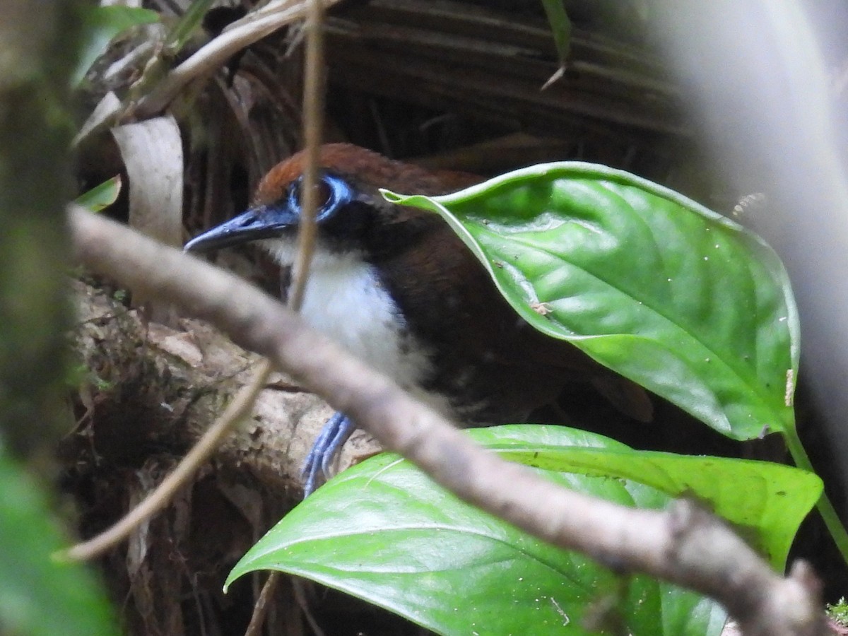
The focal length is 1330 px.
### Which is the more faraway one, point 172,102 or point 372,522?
point 172,102

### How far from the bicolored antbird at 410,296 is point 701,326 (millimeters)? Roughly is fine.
110 mm

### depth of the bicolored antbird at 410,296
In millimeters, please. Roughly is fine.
329 mm

